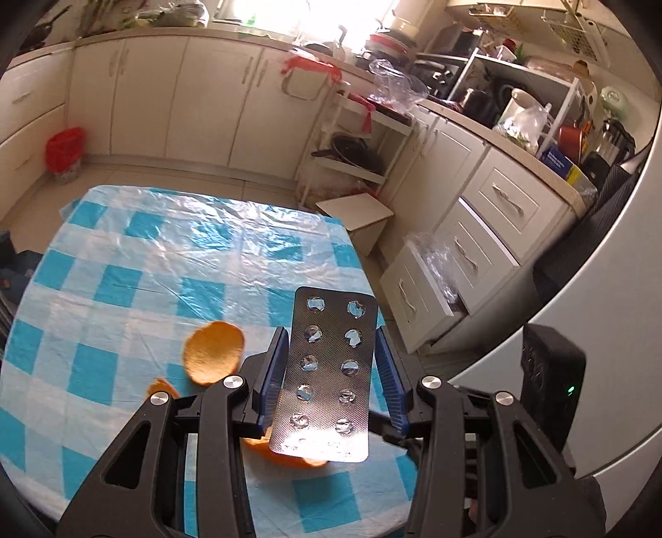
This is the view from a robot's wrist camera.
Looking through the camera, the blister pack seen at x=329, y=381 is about 11.0 centimetres away.
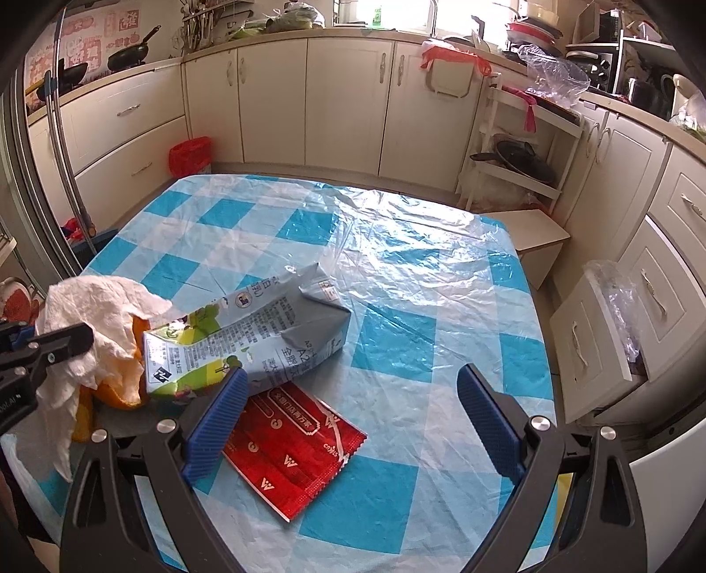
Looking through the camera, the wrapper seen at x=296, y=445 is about 13.4 centimetres away.
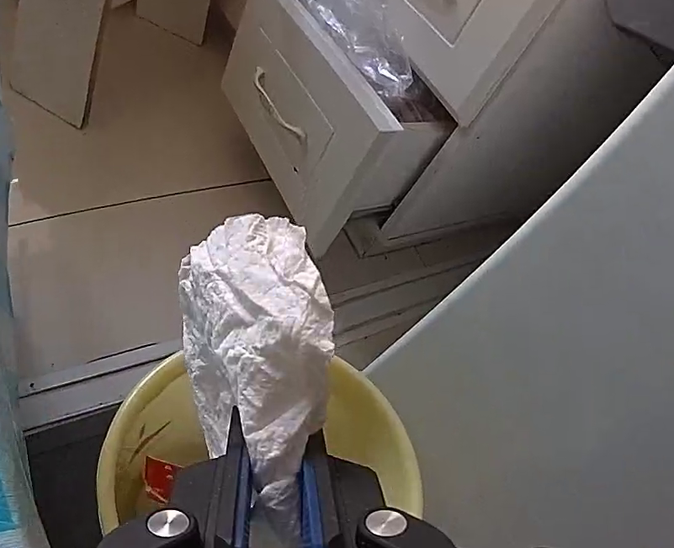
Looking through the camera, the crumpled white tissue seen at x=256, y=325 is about 11.0 centimetres away.
